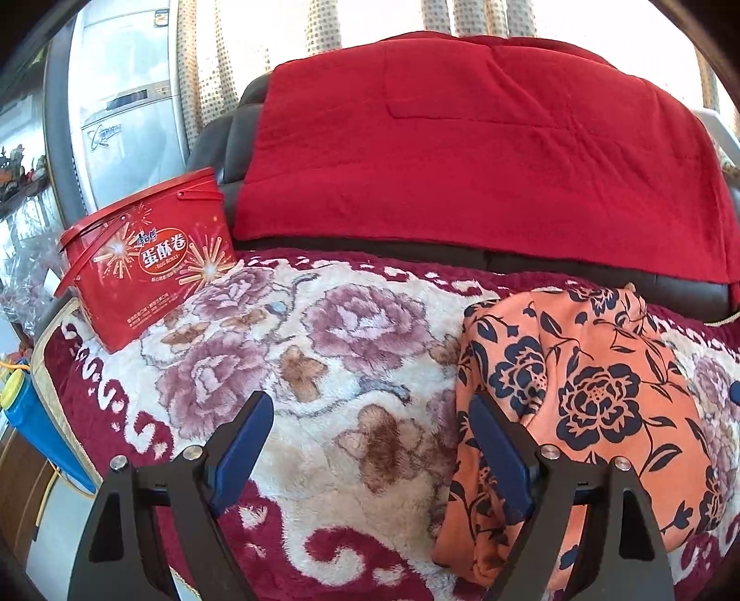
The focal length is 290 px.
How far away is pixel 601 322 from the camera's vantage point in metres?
0.191

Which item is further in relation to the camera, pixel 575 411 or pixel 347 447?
pixel 347 447

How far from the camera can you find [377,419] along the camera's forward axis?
0.722 feet

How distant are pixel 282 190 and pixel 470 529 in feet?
1.934

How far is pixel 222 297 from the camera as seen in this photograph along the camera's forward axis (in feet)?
1.220

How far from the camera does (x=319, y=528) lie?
15.1 centimetres

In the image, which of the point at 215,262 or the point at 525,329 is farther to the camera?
the point at 215,262

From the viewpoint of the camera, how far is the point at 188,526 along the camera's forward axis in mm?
41

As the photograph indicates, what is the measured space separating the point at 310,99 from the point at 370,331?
0.561 m

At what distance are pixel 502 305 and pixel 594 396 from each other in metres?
0.107

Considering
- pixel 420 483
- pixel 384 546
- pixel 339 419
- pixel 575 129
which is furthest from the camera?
pixel 575 129

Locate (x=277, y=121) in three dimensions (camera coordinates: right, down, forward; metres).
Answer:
(-0.213, -0.459, 0.522)

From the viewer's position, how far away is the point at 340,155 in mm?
478

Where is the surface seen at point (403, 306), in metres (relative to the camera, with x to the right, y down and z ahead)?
(0.041, -0.013, 0.331)

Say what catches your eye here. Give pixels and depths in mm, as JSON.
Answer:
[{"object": "closed red egg-roll tub", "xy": [152, 264], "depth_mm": 331}, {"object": "red throw", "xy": [462, 162], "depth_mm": 411}, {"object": "plush rose-patterned blanket", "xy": [286, 370], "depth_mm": 250}]

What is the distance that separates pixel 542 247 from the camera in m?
0.380

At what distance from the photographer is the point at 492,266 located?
1.409 ft

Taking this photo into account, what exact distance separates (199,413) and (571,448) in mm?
293
